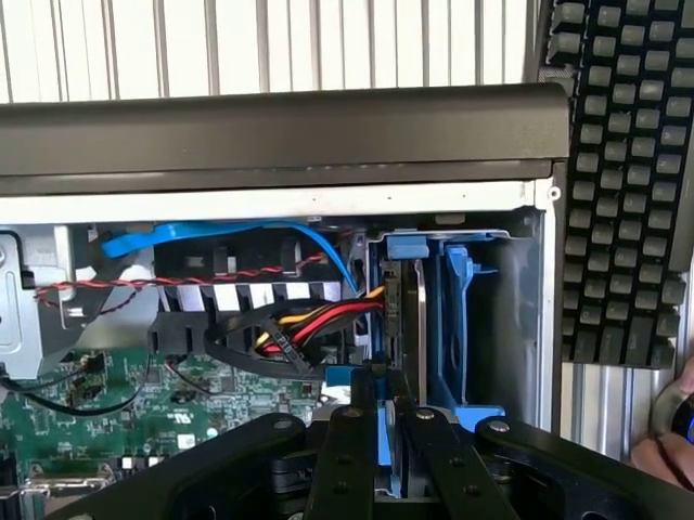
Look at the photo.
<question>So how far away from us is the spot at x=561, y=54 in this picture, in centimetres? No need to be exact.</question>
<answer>29 centimetres</answer>
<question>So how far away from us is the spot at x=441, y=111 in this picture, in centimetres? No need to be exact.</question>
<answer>16 centimetres</answer>
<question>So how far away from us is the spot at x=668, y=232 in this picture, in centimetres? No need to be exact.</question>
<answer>30 centimetres</answer>
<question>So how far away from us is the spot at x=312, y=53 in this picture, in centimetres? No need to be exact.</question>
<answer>33 centimetres</answer>
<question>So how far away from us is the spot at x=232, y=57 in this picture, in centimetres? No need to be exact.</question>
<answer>33 centimetres</answer>
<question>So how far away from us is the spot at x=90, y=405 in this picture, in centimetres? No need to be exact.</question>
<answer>33 centimetres</answer>
